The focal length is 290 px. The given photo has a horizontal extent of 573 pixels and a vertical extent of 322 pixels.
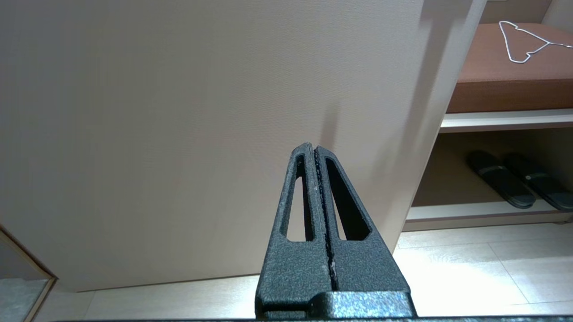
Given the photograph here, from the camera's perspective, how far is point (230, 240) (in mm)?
742

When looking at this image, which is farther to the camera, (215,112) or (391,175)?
(391,175)

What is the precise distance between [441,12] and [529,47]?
619 mm

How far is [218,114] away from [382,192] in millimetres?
424

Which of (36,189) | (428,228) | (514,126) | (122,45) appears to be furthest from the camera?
(428,228)

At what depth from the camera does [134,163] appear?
55.5 cm

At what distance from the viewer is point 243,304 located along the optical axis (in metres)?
0.80

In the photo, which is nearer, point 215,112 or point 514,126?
point 215,112

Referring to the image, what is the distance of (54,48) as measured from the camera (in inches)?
16.27

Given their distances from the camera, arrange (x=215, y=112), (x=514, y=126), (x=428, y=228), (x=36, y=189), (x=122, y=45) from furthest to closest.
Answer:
(x=428, y=228) → (x=514, y=126) → (x=36, y=189) → (x=215, y=112) → (x=122, y=45)

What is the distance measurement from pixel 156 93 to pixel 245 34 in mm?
175

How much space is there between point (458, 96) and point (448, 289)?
548 mm

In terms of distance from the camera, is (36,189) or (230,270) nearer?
(36,189)

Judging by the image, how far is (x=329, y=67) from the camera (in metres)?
0.48

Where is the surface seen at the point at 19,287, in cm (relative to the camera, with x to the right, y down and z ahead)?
(-75.1, 34.2, 81.3)

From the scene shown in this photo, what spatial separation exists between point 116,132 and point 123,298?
1.807 ft

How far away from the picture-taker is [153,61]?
0.44 metres

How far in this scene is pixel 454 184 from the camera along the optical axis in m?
1.06

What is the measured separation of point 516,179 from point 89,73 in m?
1.28

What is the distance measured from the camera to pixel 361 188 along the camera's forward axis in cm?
67.3

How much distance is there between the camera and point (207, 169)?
58.4 cm

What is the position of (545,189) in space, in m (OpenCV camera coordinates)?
(0.888, 0.080, 0.986)

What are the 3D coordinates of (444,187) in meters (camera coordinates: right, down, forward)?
(0.575, 0.079, 1.052)
